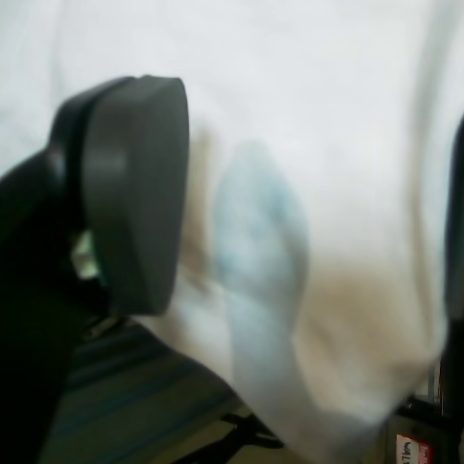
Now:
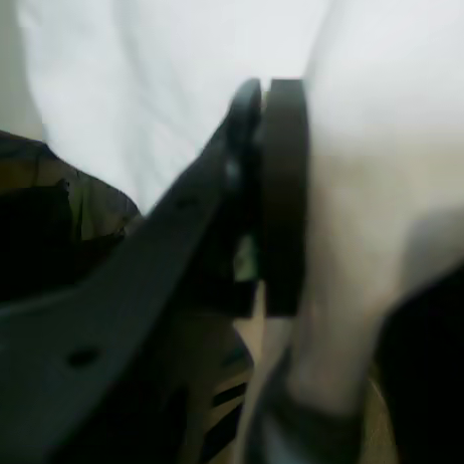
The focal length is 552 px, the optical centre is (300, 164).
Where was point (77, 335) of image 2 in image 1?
on the gripper
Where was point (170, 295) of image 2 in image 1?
on the gripper
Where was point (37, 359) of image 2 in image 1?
on the gripper
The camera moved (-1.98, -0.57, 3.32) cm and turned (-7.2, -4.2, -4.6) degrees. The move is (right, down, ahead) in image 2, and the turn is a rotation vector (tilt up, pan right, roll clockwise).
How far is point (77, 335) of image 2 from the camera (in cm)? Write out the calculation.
Same point in image 1: it moves with the camera, so can't triangulate
Estimated depth ≈ 6.0 cm
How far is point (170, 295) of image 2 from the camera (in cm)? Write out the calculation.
Same point in image 1: it moves with the camera, so can't triangulate
Estimated depth ≈ 6.7 cm
